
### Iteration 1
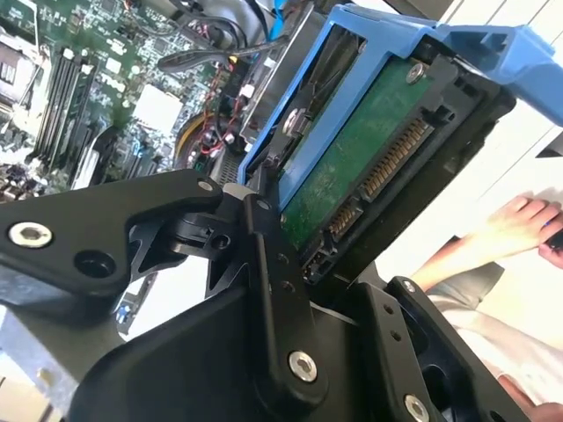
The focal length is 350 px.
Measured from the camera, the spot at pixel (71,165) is 426 millimetres away.

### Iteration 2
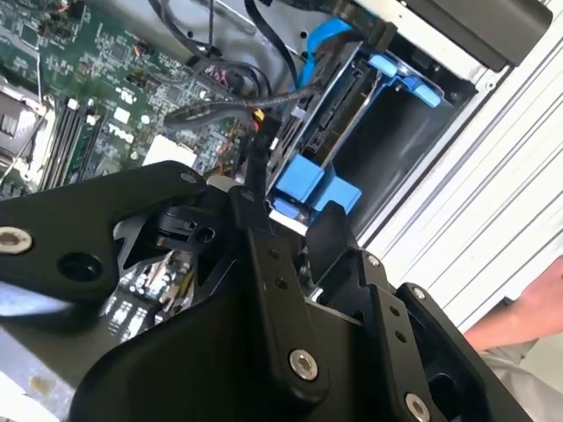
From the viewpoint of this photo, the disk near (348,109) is 207 millimetres away.
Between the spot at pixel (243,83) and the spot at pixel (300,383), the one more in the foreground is the spot at pixel (300,383).
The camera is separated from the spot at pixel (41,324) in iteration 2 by 62 millimetres.

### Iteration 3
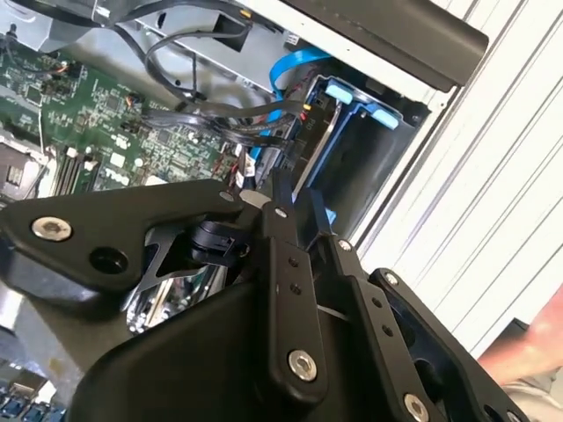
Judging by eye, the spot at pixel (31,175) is 373 millimetres from the camera.
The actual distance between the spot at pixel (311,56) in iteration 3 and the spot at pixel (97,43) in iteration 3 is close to 255 millimetres.
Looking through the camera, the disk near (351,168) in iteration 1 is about 108 millimetres away.
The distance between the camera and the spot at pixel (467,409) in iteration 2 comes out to 86 millimetres.
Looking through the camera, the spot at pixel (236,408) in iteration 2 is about 61 millimetres away.
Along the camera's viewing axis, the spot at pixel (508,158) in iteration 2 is 373 millimetres out.
